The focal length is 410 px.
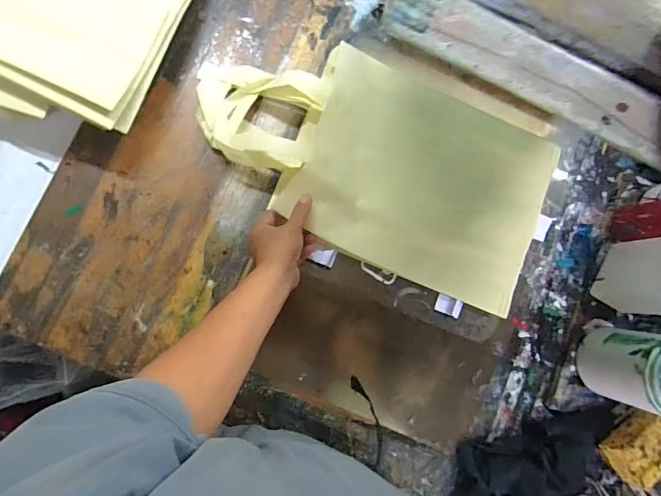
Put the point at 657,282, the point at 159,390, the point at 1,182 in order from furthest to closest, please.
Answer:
the point at 657,282
the point at 1,182
the point at 159,390

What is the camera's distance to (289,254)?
511 mm

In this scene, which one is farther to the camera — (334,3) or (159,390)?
(334,3)

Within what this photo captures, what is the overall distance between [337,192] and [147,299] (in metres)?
0.317

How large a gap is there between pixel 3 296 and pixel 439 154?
678 millimetres

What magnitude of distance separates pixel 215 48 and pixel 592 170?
645 millimetres

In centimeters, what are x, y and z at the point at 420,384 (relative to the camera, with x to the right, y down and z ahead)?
(13.5, 20.7, 63.2)

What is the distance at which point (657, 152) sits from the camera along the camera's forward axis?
0.297 m

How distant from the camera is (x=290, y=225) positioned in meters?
0.541

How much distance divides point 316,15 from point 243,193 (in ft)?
1.048

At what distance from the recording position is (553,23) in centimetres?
28.7

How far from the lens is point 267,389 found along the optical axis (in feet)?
1.943

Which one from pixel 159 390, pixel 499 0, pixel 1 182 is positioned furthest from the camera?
pixel 1 182

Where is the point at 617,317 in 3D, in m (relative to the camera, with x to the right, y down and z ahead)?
(0.444, 0.108, 0.661)

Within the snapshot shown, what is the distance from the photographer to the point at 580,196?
2.268ft

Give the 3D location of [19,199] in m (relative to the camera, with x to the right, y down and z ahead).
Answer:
(-0.444, -0.069, 0.556)

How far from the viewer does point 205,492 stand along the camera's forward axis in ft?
0.828

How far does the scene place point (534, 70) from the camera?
28.5cm

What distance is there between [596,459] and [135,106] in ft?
2.820

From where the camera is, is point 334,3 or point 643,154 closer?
point 643,154

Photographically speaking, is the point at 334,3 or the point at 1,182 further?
the point at 334,3

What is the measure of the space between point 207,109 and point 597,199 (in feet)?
2.128

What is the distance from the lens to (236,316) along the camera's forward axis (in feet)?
1.398
